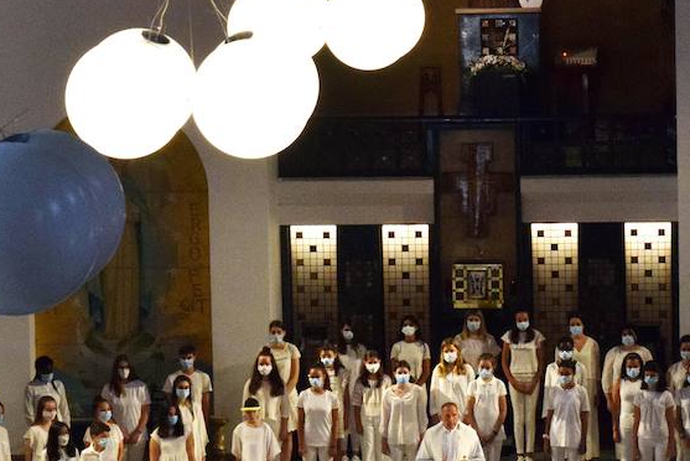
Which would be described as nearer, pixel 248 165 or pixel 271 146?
pixel 271 146

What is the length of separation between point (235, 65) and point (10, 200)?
216cm

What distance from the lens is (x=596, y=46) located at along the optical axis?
81.5 feet

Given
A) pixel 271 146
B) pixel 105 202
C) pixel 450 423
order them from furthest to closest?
pixel 450 423
pixel 271 146
pixel 105 202

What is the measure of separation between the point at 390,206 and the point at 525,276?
163cm

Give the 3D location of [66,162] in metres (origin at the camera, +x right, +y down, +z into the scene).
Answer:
(-1.01, -0.25, 8.27)

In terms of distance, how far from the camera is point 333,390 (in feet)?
71.5

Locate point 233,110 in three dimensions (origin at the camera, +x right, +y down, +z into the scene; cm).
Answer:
(-49, -52, 991)

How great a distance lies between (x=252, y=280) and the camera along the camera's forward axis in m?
23.4

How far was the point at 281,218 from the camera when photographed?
938 inches

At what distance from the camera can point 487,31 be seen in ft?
77.8

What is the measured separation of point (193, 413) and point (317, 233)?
12.2ft

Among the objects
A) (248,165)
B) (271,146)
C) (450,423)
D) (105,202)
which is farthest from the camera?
(248,165)

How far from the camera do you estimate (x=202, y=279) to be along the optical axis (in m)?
23.5

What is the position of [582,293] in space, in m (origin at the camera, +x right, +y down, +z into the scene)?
(2.54, 0.67, 23.99)

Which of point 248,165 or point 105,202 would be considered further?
point 248,165

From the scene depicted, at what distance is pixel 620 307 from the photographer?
2402 centimetres

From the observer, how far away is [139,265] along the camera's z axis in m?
23.6

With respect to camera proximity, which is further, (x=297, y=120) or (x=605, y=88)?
(x=605, y=88)

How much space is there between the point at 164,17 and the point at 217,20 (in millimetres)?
839

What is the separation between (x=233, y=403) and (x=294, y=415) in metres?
2.07

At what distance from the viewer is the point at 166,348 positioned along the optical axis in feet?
77.3

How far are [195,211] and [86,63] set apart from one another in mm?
13941
